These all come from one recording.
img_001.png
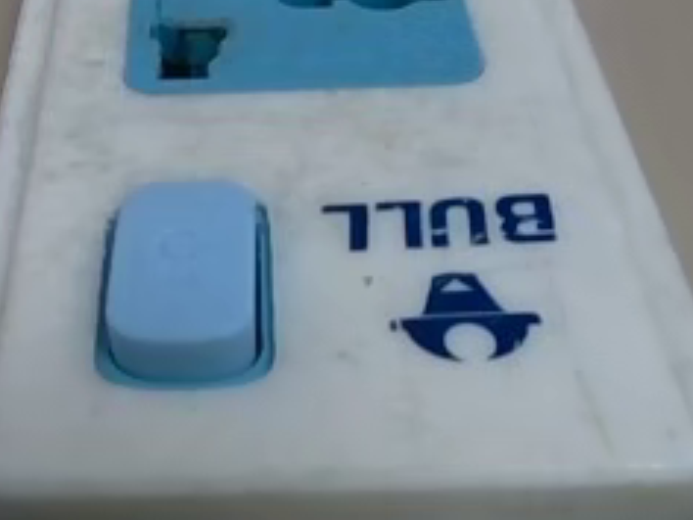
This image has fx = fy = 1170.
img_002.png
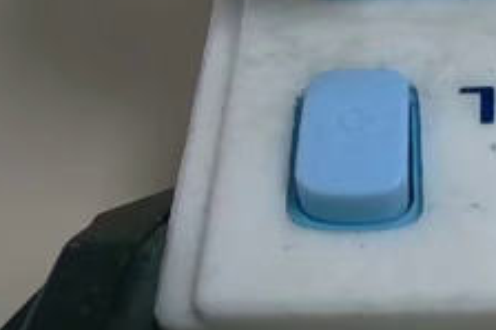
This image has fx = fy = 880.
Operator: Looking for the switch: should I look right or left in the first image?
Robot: left
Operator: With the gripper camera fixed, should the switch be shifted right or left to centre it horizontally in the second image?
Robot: left
